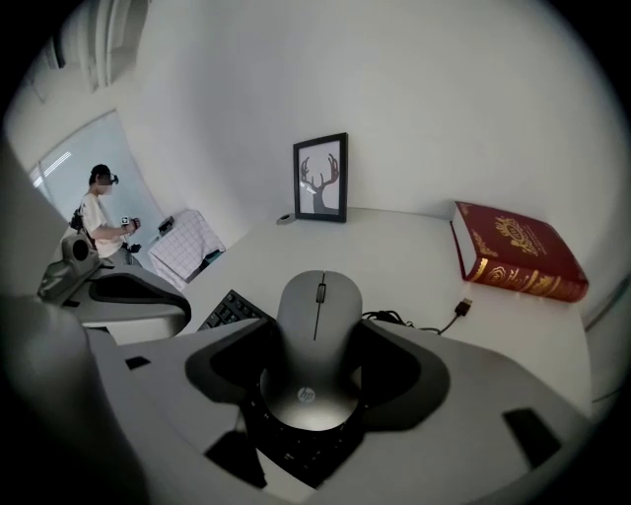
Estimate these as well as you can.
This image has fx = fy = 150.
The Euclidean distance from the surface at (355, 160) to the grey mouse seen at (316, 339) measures 14 inches.
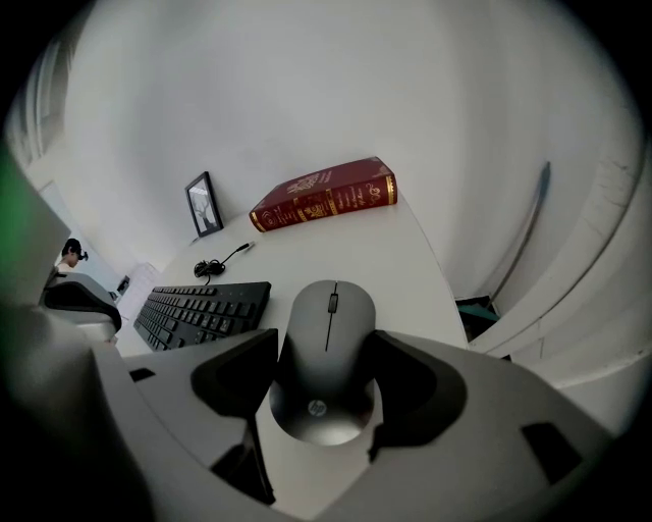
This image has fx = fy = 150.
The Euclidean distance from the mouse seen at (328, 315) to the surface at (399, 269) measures 4 inches.
